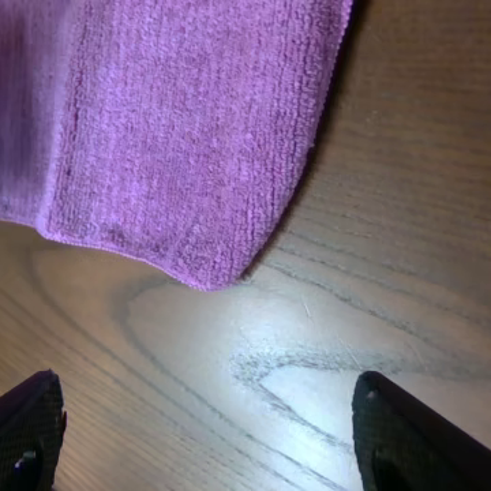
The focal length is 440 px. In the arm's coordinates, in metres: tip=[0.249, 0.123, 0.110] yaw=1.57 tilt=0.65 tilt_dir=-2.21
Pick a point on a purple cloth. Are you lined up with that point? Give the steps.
Purple cloth: at (142, 102)
Where the gripper would land, going straight down: (347, 307)
Gap right in the picture ≈ -0.118 m
Gap up in the picture ≈ 0.107 m
Picture right, in the arm's axes = (cos(yaw), sin(yaw)) = (cos(1.57), sin(1.57)) = (0.001, 1.000)
Picture up, in the arm's axes = (-sin(yaw), cos(yaw)) = (-1.000, 0.001)
Move = gap right × picture right + gap up × picture up = -0.118 × (0.001, 1.000) + 0.107 × (-1.000, 0.001) = (-0.107, -0.118) m
Goal = tip + move = (0.249, 0.123) + (-0.107, -0.118) = (0.142, 0.005) m
Length of the move = √((-0.107)² + (-0.118)²) = 0.159 m
Lined up (within 0.02 m)? 0.159 ≥ 0.02, so no
